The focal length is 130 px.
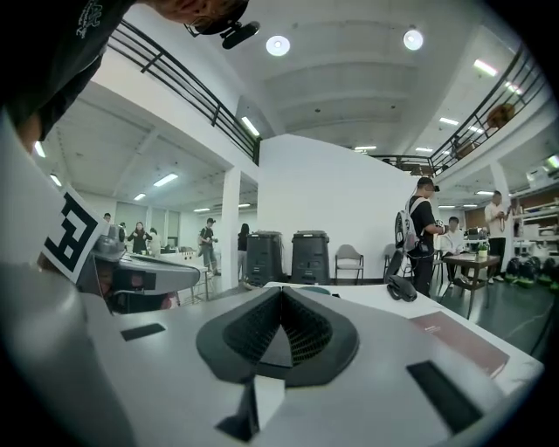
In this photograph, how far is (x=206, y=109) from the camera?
1.76m

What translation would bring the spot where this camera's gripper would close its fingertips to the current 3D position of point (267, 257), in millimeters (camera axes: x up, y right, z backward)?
(-534, -201, -2015)

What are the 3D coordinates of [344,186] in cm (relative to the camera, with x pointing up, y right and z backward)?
(74.8, 132.9, -251.9)

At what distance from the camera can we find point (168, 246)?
4600mm

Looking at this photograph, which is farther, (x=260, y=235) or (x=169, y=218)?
(x=169, y=218)

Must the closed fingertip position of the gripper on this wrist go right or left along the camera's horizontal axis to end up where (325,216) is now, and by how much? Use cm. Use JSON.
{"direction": "right", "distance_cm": 92.0}

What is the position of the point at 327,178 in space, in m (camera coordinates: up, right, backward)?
(0.937, 0.997, -2.643)

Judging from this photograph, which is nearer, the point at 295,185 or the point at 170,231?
the point at 295,185

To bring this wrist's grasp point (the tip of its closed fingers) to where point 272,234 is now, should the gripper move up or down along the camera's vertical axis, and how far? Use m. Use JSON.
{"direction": "down", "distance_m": 0.150}

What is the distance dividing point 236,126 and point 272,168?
1.45 meters

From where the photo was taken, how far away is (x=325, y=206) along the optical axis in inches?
102.49

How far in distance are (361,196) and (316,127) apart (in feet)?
15.22

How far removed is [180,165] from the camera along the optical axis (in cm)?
238.4

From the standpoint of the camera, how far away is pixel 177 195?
3953 millimetres

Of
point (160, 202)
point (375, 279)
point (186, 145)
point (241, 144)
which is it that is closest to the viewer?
point (186, 145)

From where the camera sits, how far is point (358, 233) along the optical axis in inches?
92.59

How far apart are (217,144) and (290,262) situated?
2591 mm

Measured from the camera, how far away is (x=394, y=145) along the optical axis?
15.812 ft

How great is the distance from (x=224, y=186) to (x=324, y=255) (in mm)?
2113

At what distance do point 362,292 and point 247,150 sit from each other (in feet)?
11.94

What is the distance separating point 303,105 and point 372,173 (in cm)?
398.3

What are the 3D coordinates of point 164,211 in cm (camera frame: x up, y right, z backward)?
(47.5, -510.7, -471.1)

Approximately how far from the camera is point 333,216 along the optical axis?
8.322 ft

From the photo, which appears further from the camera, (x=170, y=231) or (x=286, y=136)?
(x=170, y=231)

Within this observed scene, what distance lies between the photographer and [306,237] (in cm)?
195.1

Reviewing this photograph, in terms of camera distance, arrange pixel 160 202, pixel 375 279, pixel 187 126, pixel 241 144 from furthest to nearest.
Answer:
pixel 160 202, pixel 241 144, pixel 375 279, pixel 187 126

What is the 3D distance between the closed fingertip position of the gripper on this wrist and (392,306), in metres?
0.52
